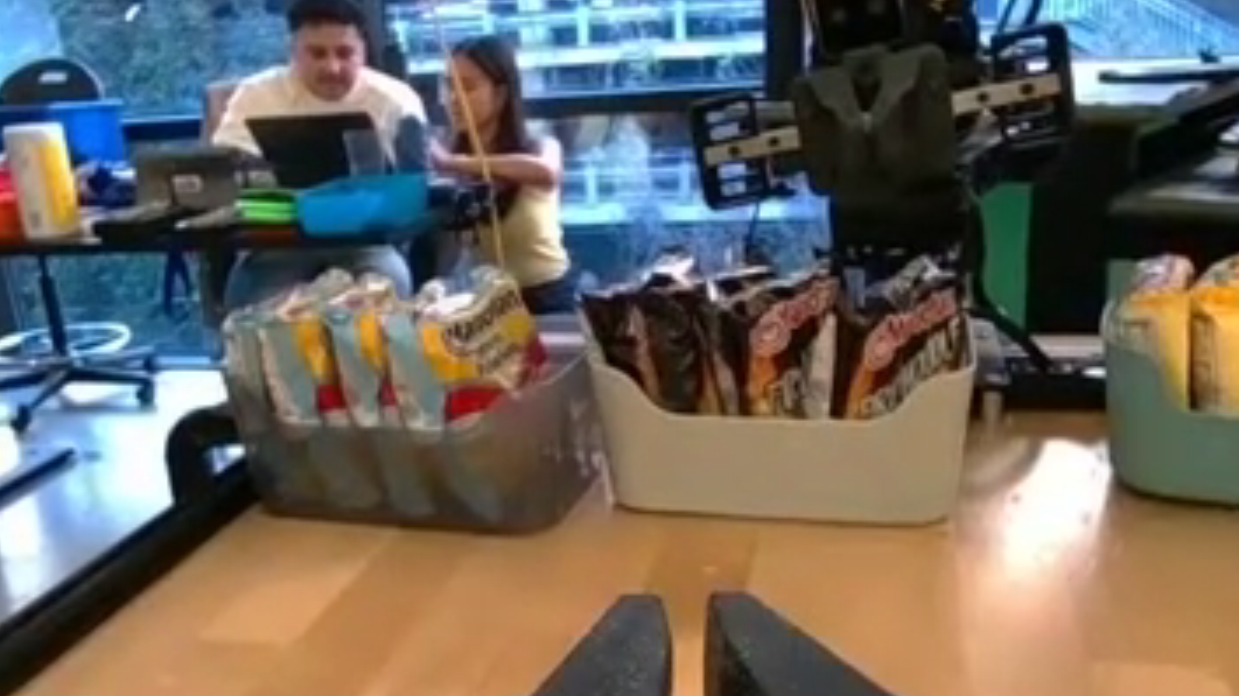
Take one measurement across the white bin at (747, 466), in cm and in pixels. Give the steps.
Physical size ≈ 18.3 cm
Edges: (604, 426), (964, 453)
Size in pixels = sqrt((964 - 604)^2 + (453 - 426)^2) = 361 px
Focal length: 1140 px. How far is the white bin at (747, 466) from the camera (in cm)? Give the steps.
Depth = focal length * physical size / size in pixels = 1140 * 18.3 / 361 = 57.8 cm
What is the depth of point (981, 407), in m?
0.72
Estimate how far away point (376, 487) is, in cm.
61.2
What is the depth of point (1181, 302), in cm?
57.6
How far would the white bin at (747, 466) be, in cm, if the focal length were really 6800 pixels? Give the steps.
Depth = focal length * physical size / size in pixels = 6800 * 18.3 / 361 = 344.7 cm
